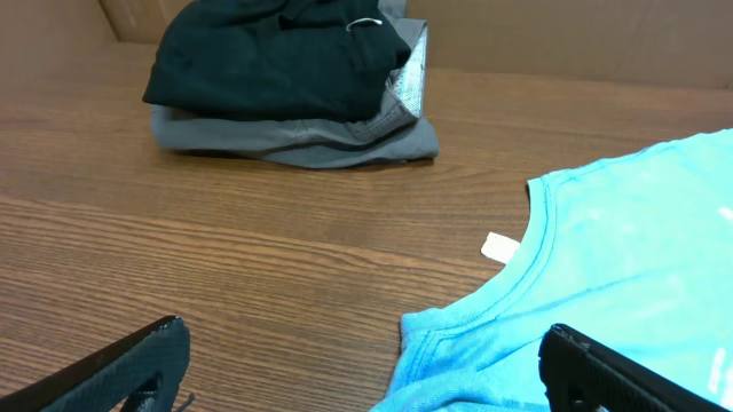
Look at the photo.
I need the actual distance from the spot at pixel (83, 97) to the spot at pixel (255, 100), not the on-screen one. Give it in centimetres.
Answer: It comes to 31cm.
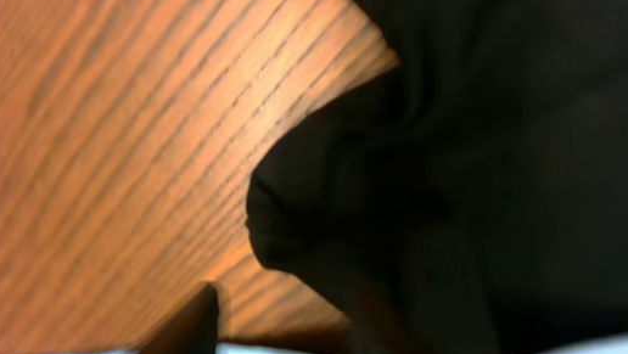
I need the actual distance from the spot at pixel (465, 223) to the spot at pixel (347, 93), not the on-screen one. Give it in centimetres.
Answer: It comes to 7cm.
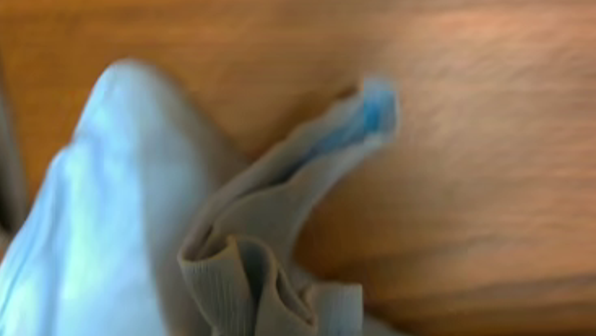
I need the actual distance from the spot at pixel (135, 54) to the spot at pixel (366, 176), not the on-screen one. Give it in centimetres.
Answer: It comes to 10cm.
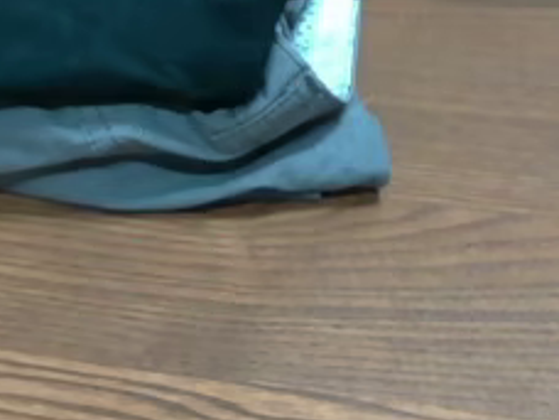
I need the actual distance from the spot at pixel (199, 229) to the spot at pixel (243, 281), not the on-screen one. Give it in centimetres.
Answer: It comes to 4cm.
